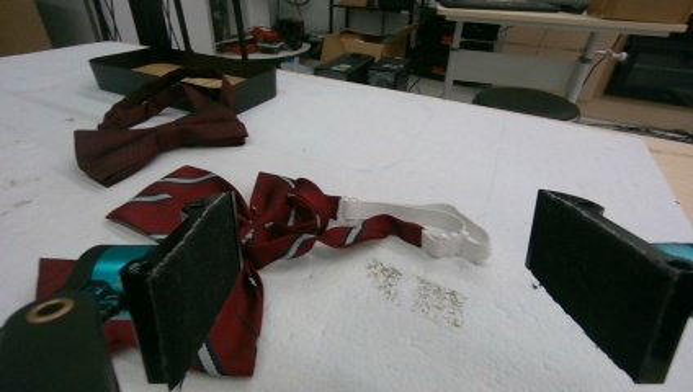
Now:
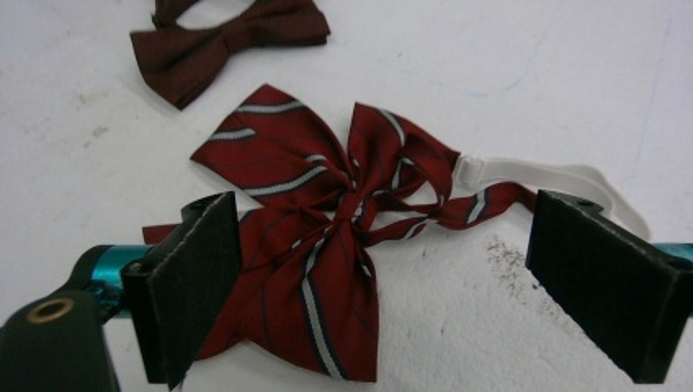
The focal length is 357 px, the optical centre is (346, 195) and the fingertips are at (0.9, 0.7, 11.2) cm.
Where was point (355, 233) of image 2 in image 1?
[246, 253]
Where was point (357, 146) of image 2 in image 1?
[256, 198]
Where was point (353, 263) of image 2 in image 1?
[242, 278]
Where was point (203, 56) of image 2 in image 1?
[136, 146]
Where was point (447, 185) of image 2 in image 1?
[328, 213]
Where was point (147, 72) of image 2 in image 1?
[83, 160]
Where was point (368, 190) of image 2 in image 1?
[260, 223]
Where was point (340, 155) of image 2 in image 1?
[242, 206]
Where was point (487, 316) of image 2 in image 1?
[366, 317]
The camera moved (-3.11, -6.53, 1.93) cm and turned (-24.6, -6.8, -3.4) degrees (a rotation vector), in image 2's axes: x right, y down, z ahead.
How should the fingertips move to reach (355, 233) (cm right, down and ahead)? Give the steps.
Match in image 1: (246, 253)
Lens distortion: small
With the camera's turn undone = (246, 253) rotated by (24.6, 6.8, 3.4) degrees = (290, 92)
Parallax in y = 92 − 233 = -141 px
Pixels from centre = 92 − 195 = -103 px
Depth = (focal length × move down − pixels from centre × move ahead) ÷ parallax = (357 × (-6.53) − (-103) × 1.93) ÷ (-141) = (-2331.21 − (-198.79)) ÷ (-141) = -2132.42 ÷ (-141) = 15.1 cm
Right of the camera = (x − centre x) × depth ÷ focal length = (355 − 346) × 15.1 ÷ 357 = 0.4 cm
Down from the camera = (y − centre y) × depth ÷ focal length = (233 − 195) × 15.1 ÷ 357 = 1.6 cm
From the fingertips = (right, down, depth) − fingertips = (0.4, 1.6, 15.1) − (0.9, 0.7, 11.2) = (-0.5, 0.9, 3.9) cm
Is that point where the fingertips would close? no
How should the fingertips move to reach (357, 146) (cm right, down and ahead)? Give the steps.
Match in image 1: (256, 198)
Lens distortion: small
With the camera's turn undone = (256, 198) rotated by (24.6, 6.8, 3.4) degrees = (299, 32)
Parallax in y = 32 − 146 = -114 px
Pixels from centre = 32 − 195 = -163 px
Depth = (focal length × move down − pixels from centre × move ahead) ÷ parallax = (357 × (-6.53) − (-163) × 1.93) ÷ (-114) = (-2331.21 − (-314.59)) ÷ (-114) = -2016.62 ÷ (-114) = 17.7 cm
Right of the camera = (x − centre x) × depth ÷ focal length = (357 − 346) × 17.7 ÷ 357 = 0.5 cm
Down from the camera = (y − centre y) × depth ÷ focal length = (146 − 195) × 17.7 ÷ 357 = -2.4 cm
From the fingertips = (right, down, depth) − fingertips = (0.5, -2.4, 17.7) − (0.9, 0.7, 11.2) = (-0.4, -3.1, 6.5) cm
Is that point where the fingertips would close? no
